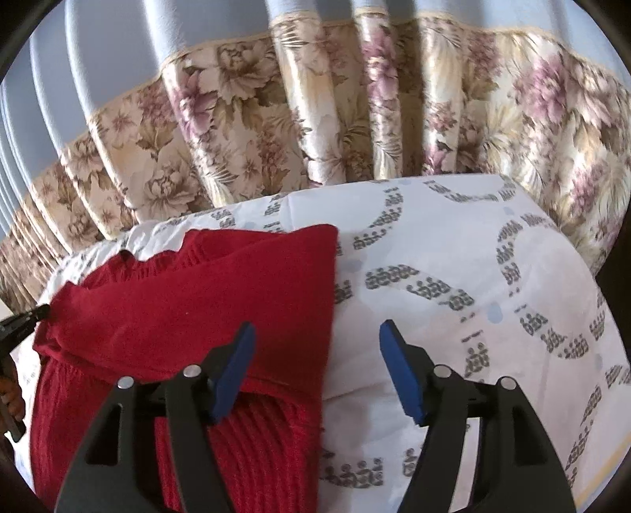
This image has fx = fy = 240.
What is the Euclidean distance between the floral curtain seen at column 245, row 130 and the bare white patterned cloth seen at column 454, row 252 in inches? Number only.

15.1

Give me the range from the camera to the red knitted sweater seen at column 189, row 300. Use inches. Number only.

6.9

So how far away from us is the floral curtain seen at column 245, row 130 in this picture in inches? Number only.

14.9

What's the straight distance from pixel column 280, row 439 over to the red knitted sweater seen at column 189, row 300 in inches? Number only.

4.9

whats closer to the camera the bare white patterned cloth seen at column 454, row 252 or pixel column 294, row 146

bare white patterned cloth seen at column 454, row 252

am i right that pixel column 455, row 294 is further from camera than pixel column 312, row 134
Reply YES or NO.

NO

